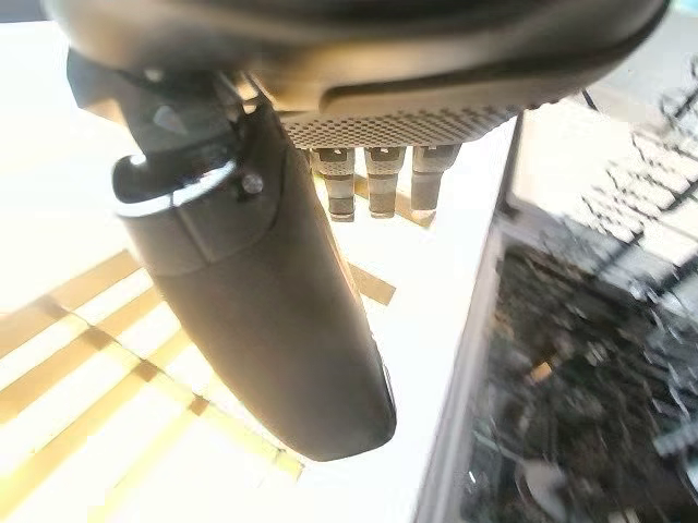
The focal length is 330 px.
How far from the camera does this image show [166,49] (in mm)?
44

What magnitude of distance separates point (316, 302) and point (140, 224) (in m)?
0.034

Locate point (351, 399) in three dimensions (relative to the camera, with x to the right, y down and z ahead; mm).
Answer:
(1, 33, 85)

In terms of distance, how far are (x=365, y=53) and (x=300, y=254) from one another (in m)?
0.034

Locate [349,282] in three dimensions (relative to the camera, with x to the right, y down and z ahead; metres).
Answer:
(0.000, 0.003, 0.079)

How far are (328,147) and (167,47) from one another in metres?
0.061

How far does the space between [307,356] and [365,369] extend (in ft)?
0.065

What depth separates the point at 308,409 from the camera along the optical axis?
3.18 inches

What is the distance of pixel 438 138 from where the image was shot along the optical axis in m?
0.083

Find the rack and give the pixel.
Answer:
[589,361]

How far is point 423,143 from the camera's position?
0.296ft

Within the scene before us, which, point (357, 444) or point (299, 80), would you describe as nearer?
point (299, 80)

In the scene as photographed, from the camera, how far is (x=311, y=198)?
6.6 centimetres

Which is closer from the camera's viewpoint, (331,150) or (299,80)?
(299,80)

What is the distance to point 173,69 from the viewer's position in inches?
1.85

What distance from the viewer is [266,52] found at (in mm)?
45

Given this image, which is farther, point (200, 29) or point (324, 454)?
point (324, 454)

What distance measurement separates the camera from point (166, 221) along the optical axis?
0.053 m
